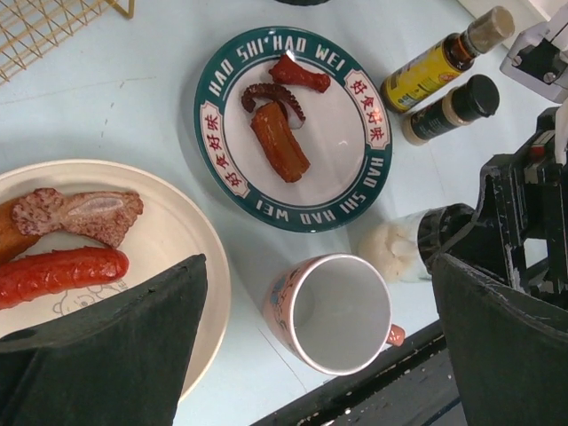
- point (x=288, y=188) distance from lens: 36.2 centimeters
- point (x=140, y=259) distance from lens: 31.2 centimeters
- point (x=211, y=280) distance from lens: 32.0 centimeters
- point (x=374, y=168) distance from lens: 38.9 centimeters
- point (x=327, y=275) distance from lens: 31.9 centimeters
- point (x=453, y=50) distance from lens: 32.6 centimeters
